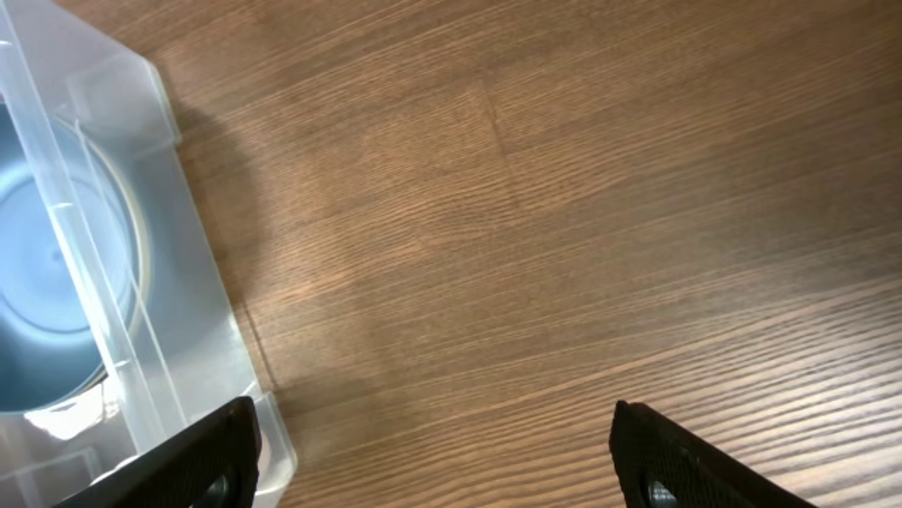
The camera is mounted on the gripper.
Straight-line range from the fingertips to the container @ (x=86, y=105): 29.7 cm.
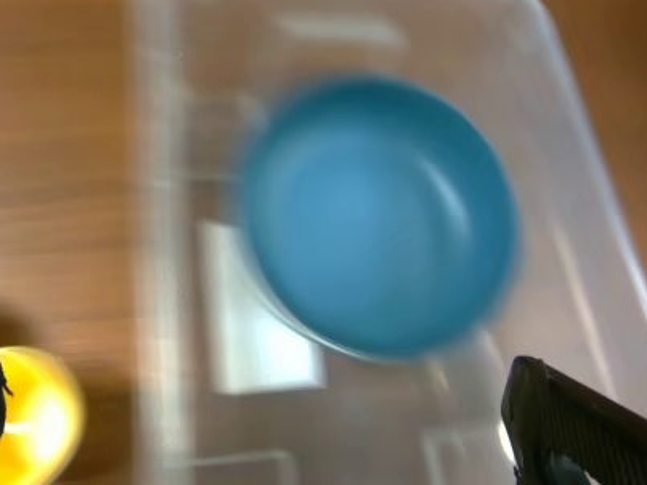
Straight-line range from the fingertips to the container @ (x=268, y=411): 28.5 cm.
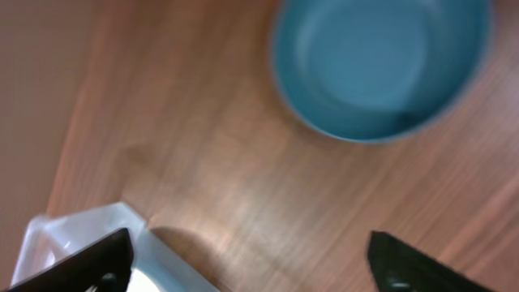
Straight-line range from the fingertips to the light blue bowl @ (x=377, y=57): 29.2 cm.
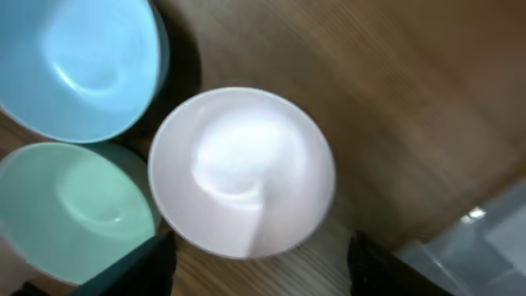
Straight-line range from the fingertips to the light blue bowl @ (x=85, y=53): 19.6 cm.
